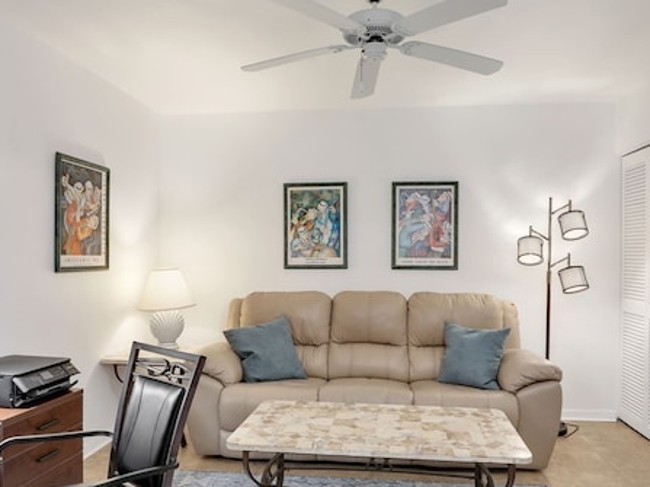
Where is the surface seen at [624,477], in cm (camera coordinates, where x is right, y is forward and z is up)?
(181, 301, -141)

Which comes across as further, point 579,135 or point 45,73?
point 579,135

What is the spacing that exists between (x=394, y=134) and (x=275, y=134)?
40.6 inches

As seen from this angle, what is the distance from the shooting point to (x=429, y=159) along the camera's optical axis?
14.1ft

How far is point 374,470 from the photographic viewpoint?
313 centimetres

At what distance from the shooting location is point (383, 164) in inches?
171

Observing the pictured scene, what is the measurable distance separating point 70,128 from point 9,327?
1.31 metres

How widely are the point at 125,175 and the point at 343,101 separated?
181cm

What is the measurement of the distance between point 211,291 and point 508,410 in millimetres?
2610

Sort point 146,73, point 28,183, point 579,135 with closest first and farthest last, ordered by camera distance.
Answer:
point 28,183 → point 146,73 → point 579,135

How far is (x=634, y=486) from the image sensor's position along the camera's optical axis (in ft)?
9.51

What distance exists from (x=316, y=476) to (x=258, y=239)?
208cm

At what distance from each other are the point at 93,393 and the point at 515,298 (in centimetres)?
328

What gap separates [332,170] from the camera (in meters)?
4.39

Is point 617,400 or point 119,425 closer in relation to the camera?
point 119,425

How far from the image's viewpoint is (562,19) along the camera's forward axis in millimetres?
2687

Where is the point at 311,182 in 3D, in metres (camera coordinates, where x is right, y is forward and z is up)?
(-0.11, 4.39, 0.52)

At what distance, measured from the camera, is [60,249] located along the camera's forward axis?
306 centimetres

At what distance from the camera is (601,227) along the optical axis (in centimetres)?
415

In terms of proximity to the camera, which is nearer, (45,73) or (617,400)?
(45,73)

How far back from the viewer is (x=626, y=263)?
160 inches

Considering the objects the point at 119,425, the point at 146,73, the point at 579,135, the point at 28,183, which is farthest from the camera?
the point at 579,135

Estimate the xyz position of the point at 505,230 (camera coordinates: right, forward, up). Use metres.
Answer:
(1.50, 4.23, 0.11)
